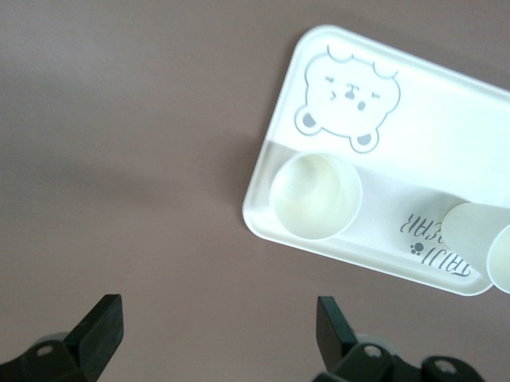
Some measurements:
Is the cup less than 160mm from where the fingers end? no
How far laterally do the gripper fingers have to travel to be aligned with the tray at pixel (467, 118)? Something like 251mm to the right.
What is the forward (approach-axis) distance from the jaw tips to the tray? 194mm in the pointing direction.
Please tell me how far I should go up or down in the gripper's frame to center on the tray. 120mm up in the wrist view.
